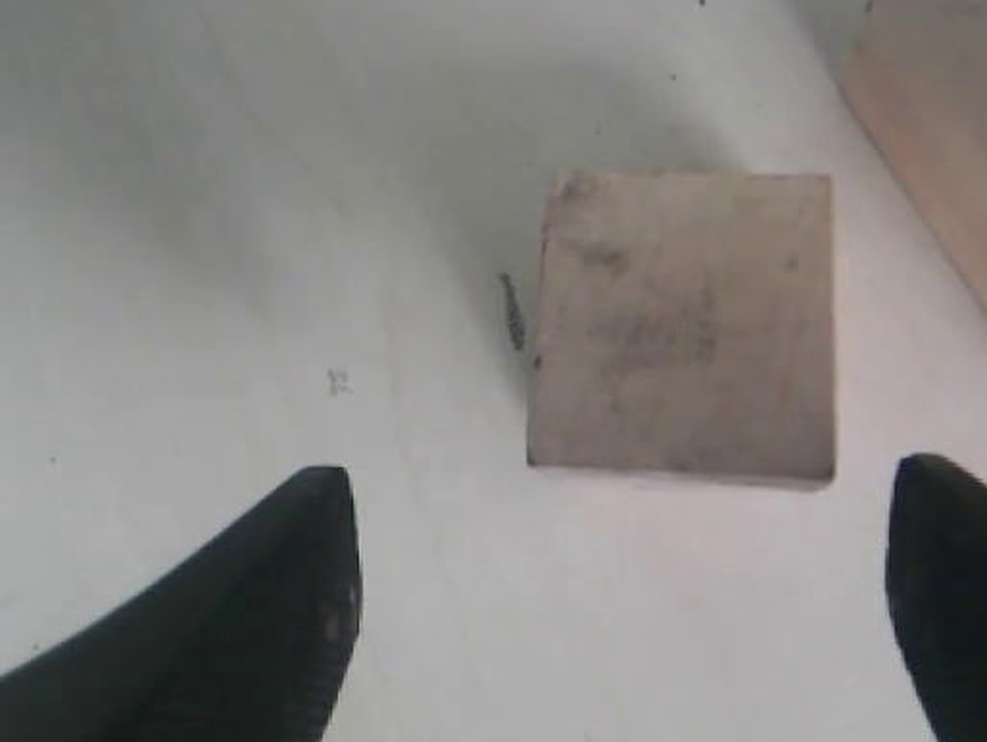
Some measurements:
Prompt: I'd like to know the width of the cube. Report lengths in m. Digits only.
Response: 0.038

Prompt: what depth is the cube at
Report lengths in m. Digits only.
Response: 0.121

